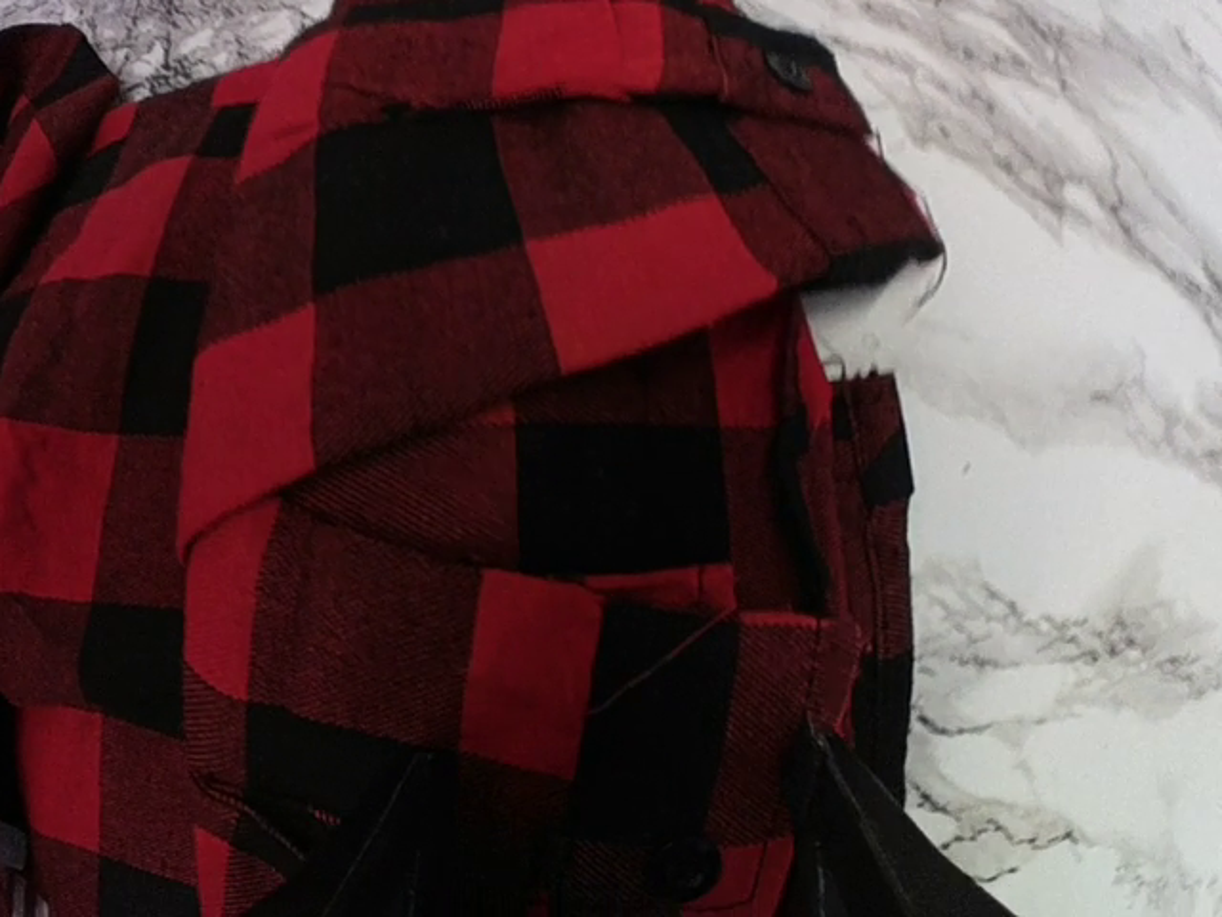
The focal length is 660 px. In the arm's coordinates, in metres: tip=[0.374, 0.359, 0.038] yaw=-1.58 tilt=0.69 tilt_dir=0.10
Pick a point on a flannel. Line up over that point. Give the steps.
Flannel: at (426, 428)
Going straight down, the gripper lands at: (602, 786)
Error right in the image ≈ -0.027 m
Error up in the image ≈ 0.056 m
Image right, in the arm's axes = (cos(yaw), sin(yaw)) = (cos(-1.58), sin(-1.58)) = (-0.009, -1.000)
Image up, in the arm's axes = (-sin(yaw), cos(yaw)) = (1.000, -0.009)
Move = error right × image right + error up × image up = -0.027 × (-0.009, -1.000) + 0.056 × (1.000, -0.009) = (0.056, 0.026) m
New position = tip + move = (0.374, 0.359) + (0.056, 0.026) = (0.430, 0.385) m
Distance to move = √(0.056² + 0.026²) = 0.062 m
Lined up before the move (within 0.02 m)? 0.062 ≥ 0.02, so no
